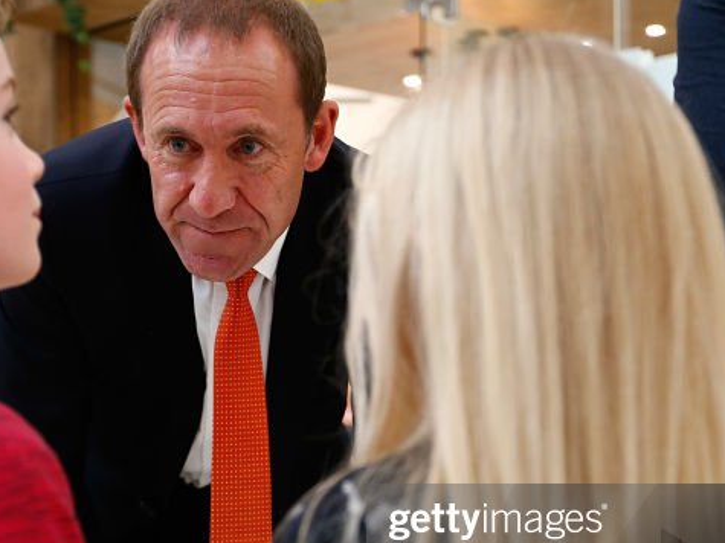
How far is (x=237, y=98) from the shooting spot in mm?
1582

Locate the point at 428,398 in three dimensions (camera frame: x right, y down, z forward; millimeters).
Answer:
(42, 82, 887)

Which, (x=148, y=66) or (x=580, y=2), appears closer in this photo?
(x=148, y=66)

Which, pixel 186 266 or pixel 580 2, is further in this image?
pixel 580 2

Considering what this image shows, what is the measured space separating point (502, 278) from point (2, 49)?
464mm

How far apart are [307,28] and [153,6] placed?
19 cm

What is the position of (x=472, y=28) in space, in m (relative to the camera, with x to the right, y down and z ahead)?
(0.44, -0.98, 5.70)

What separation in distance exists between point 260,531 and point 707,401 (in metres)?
0.79

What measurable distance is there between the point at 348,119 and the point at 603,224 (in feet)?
12.5

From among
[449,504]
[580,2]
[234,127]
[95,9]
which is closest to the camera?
[449,504]

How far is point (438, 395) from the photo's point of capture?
855 millimetres

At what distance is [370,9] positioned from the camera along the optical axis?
19.8 feet

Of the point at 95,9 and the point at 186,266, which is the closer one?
the point at 186,266

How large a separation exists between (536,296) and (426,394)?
0.10 m

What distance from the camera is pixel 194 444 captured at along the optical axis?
170cm

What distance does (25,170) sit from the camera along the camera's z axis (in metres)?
1.04

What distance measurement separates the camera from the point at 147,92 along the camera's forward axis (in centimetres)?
163

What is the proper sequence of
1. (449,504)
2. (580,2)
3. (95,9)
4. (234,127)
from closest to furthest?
(449,504), (234,127), (580,2), (95,9)

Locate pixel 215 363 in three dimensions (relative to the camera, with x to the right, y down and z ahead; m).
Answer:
(-0.18, 0.11, 1.64)

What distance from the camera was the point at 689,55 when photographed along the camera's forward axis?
1679mm

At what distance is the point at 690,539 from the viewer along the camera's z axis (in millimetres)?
878

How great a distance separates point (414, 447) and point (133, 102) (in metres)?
0.92

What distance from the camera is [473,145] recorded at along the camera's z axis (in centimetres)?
89
